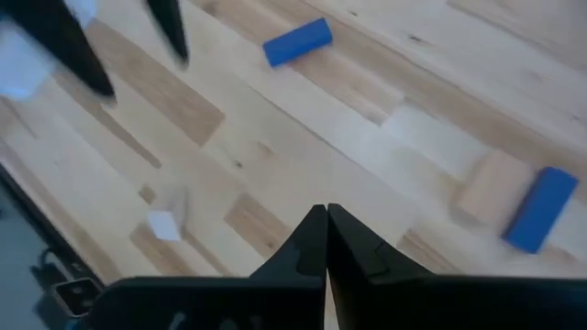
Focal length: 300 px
Q: Please estimate the real-world length of the dark blue block at (547, 197), taking its longest visible dimension. Measure in millimetres. Answer in a sentence.
A: The object referred to as the dark blue block at (547, 197) is roughly 77mm long.
Q: Distance of the dark blue block at (547, 197) from the lens (millimetres)? Answer in a sentence.
A: The depth of the dark blue block at (547, 197) is 248mm.
